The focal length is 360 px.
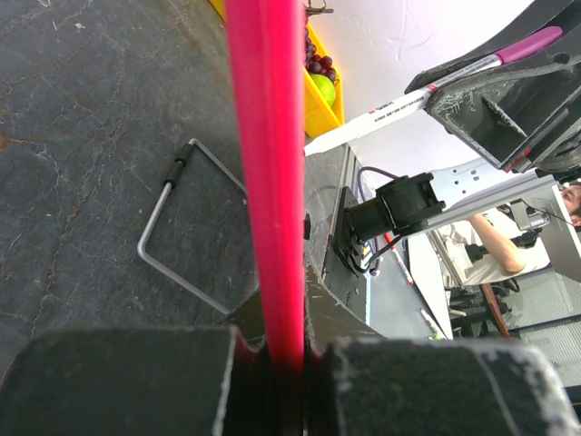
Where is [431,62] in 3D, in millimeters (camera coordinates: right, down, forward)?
(284, -328, 740)

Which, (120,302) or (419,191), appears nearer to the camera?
(120,302)

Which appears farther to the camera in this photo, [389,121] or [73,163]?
[73,163]

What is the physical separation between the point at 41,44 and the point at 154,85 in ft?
0.312

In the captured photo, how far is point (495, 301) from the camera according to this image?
3.383 metres

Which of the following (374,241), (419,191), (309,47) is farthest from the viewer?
(374,241)

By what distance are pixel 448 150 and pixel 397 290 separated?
0.373 meters

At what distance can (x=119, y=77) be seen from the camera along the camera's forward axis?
28.7 centimetres

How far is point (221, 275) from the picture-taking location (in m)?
0.301

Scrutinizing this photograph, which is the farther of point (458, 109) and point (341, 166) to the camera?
point (341, 166)

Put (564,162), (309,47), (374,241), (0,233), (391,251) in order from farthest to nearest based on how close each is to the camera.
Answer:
(391,251) → (374,241) → (309,47) → (564,162) → (0,233)

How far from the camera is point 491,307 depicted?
339.0cm

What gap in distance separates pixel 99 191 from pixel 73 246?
0.145ft

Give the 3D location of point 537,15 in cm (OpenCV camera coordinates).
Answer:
(14.7, -12.3, 21.4)

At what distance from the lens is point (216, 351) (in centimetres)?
3.3

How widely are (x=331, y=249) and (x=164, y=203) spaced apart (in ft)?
0.983

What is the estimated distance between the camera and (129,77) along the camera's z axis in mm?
298

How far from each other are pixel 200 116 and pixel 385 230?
351 millimetres

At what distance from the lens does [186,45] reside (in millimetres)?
396

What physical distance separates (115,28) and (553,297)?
15.038ft

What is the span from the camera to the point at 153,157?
0.941ft

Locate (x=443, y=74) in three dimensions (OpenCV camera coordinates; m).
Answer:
(0.082, -0.080, 0.196)

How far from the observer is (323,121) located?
602mm
